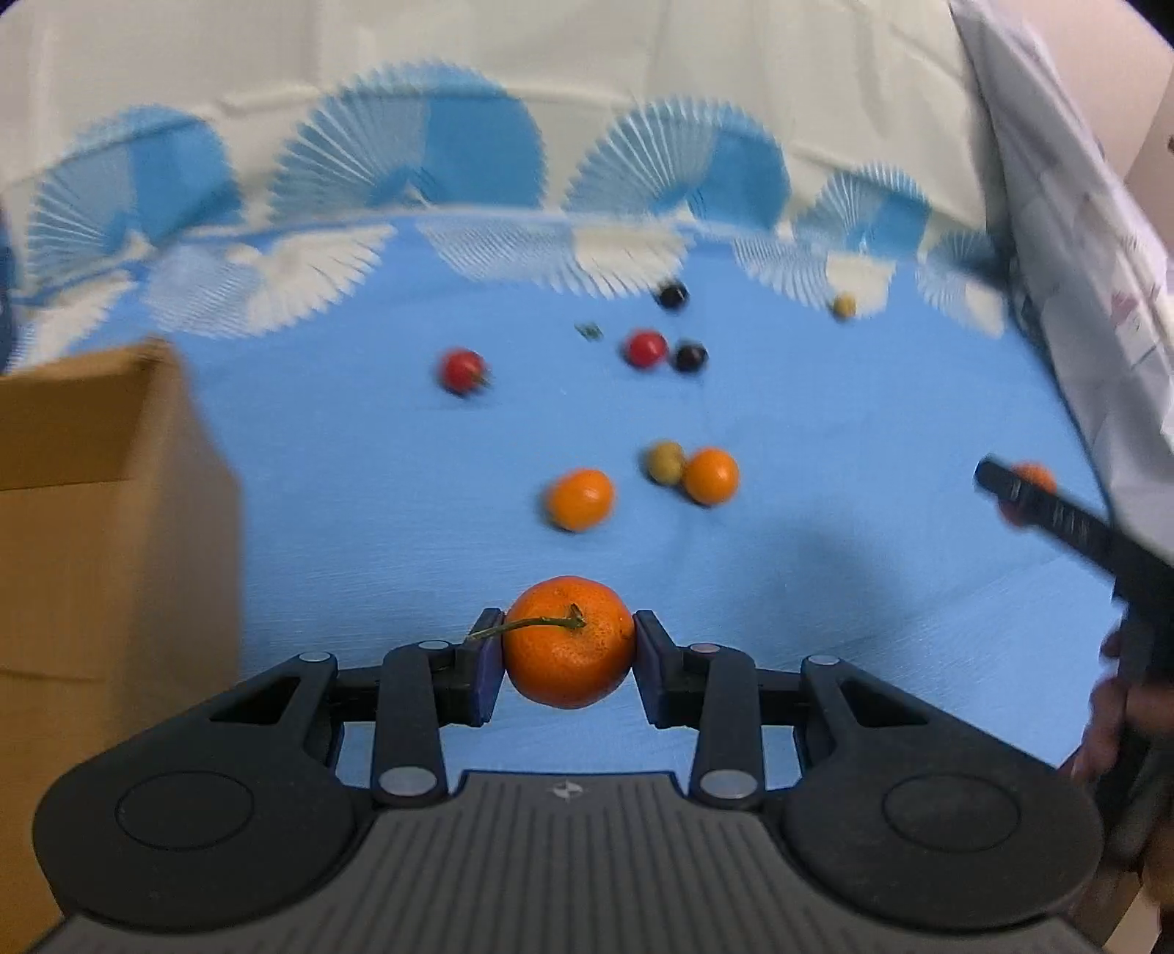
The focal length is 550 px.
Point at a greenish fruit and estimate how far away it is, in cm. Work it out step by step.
Position in the image: (665, 463)
Edge pixels: (658, 485), (669, 441)
Apparent size = √((669 − 658)² + (485 − 441)²) = 45 px
Actual size ≈ 3.0 cm
Depth = focal length × actual size / apparent size = 550 × 3.0 / 45 = 36.7 cm
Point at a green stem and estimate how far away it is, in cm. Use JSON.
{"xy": [572, 621], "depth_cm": 12.9}
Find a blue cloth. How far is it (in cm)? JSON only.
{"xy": [844, 441], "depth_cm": 41.3}
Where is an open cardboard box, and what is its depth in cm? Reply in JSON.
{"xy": [103, 514], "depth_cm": 24.5}
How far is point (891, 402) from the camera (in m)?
0.45
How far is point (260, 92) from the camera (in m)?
0.33
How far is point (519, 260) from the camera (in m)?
0.46
